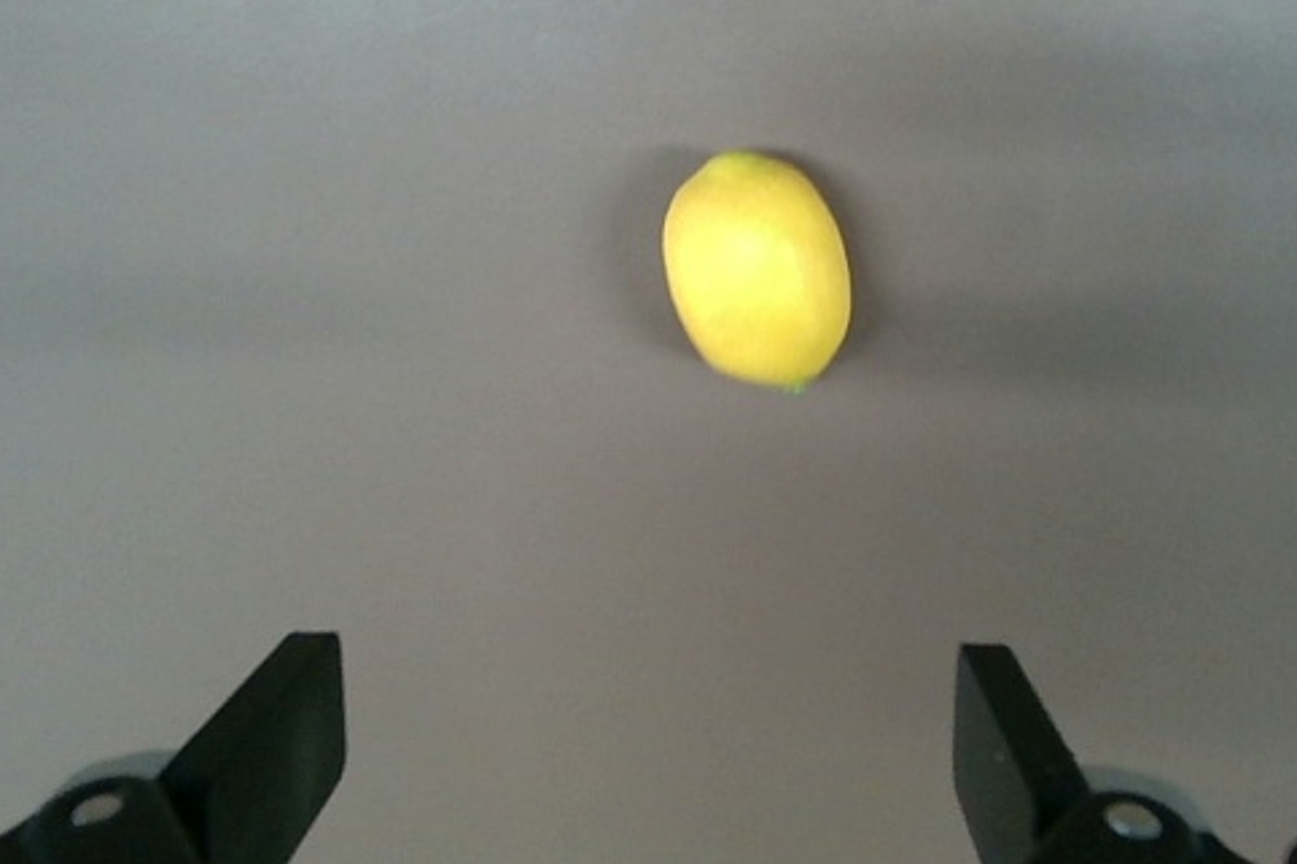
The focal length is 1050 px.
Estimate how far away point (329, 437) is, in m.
0.42
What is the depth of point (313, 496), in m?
0.43
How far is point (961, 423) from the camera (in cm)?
41.5
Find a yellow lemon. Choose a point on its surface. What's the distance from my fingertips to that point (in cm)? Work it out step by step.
Where the fingertips would meet: pixel (650, 694), depth ~ 16.4 cm
Yellow lemon: pixel (757, 275), depth ~ 33.9 cm
Forward = object depth - fingertip depth = 33.9 - 16.4 = 17.5 cm
Right of the fingertips ~ 2.4 cm
Down from the fingertips ~ -7.0 cm
Straight-line distance = sqrt(forward**2 + right**2 + down**2) = sqrt(17.5**2 + 2.4**2 + (-7.0)**2) = 19.0 cm
